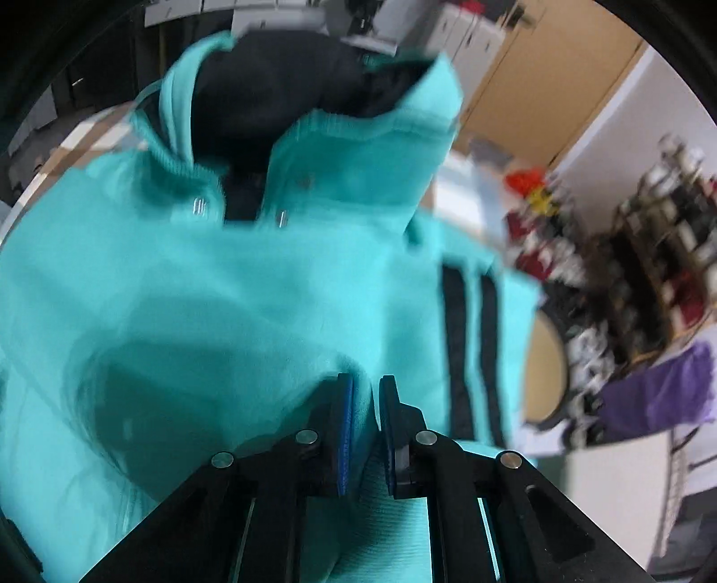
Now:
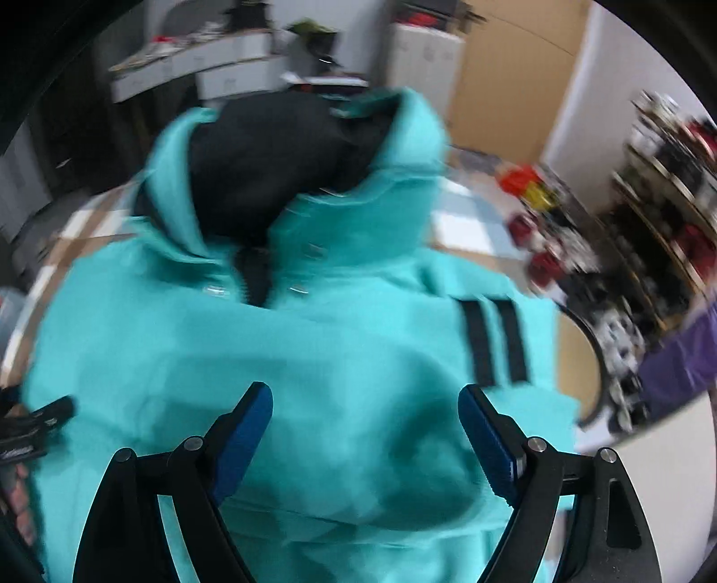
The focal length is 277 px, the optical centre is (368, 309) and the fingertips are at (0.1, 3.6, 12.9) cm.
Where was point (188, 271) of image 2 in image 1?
[175, 188]
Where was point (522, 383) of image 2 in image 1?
[491, 363]
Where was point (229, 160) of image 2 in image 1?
[241, 81]
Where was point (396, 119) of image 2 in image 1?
[416, 78]
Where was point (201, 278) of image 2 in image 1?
[186, 196]
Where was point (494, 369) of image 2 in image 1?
[466, 343]
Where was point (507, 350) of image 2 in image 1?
[481, 328]
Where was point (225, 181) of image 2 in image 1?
[232, 101]
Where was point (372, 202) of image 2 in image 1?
[371, 141]
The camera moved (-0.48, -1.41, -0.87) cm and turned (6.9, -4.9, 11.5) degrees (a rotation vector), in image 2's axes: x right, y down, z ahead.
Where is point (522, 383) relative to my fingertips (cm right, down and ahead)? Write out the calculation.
Match in image 1: (491, 363)
Lens distortion: too large to triangulate
Depth by eye ≈ 16.7 cm
Right of the camera ≈ 10.7 cm
Down from the camera ≈ 5.1 cm
From the fingertips = (right, down, depth) - fingertips = (10.7, 5.1, 16.7) - (0.1, 3.6, 12.9) = (10.6, 1.5, 3.8) cm
Is that point where the fingertips would close? no
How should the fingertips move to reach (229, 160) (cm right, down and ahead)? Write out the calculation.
Match in image 1: (241, 81)
Lens distortion: too large to triangulate
Depth by eye ≈ 16.4 cm
Right of the camera ≈ -10.3 cm
Down from the camera ≈ -11.1 cm
From the fingertips = (right, down, depth) - fingertips = (-10.3, -11.1, 16.4) - (0.1, 3.6, 12.9) = (-10.4, -14.7, 3.5) cm
Is that point where the fingertips would close? no
